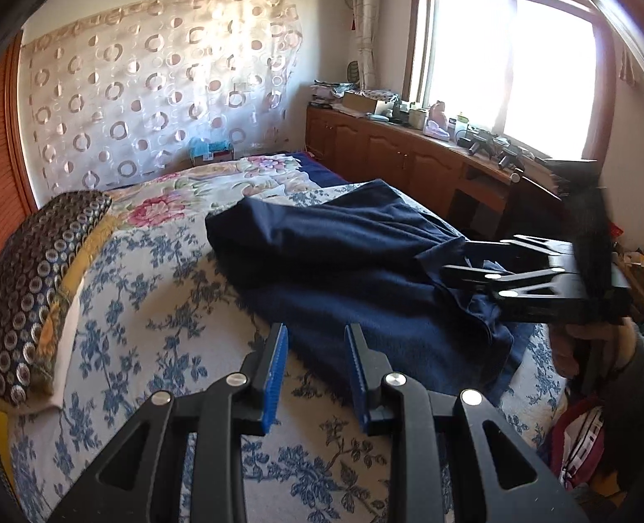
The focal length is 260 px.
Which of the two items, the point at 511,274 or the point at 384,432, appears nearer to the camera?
the point at 384,432

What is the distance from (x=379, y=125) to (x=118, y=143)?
6.027 ft

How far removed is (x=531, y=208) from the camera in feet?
1.878

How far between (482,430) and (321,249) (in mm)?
209

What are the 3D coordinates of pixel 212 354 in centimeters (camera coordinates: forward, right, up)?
(19.2, -9.3, -7.9)

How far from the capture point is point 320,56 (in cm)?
170.2

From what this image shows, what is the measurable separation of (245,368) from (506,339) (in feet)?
0.763

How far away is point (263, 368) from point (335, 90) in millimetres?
2104

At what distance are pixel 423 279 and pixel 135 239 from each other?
37.8cm

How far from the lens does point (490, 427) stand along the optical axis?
0.164 feet

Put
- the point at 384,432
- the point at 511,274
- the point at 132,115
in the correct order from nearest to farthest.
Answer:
the point at 384,432, the point at 511,274, the point at 132,115

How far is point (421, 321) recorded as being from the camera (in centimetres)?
20.7

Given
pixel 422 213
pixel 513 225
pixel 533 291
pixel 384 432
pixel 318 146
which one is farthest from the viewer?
pixel 318 146

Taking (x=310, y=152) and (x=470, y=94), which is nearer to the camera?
(x=470, y=94)

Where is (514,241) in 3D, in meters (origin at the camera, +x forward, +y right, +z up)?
(0.211, 0.202, 0.022)

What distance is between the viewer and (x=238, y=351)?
0.198 metres

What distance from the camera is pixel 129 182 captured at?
146.8cm

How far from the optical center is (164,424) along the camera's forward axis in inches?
2.00

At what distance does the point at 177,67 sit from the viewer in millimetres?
1189

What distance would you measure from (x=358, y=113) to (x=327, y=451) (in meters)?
1.882

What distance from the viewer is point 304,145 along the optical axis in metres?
2.184

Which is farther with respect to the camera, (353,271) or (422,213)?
(422,213)

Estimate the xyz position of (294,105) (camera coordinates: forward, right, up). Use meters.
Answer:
(1.898, -0.227, 1.340)
